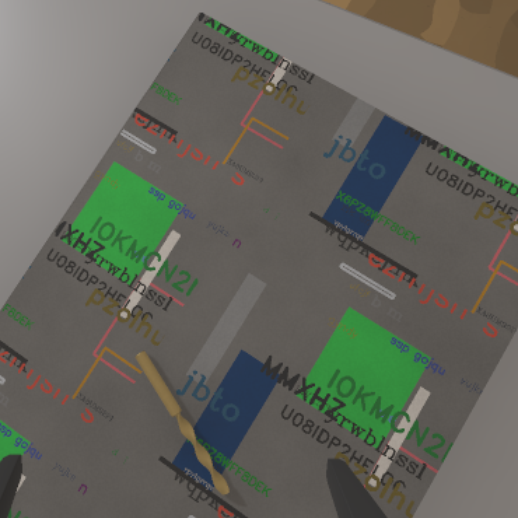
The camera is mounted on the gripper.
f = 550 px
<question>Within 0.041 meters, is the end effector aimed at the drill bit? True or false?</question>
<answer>true</answer>
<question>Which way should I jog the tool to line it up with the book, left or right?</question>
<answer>right</answer>
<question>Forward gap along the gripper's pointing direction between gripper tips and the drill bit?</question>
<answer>around 0.05 meters</answer>
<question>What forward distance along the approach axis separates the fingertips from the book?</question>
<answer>around 0.06 meters</answer>
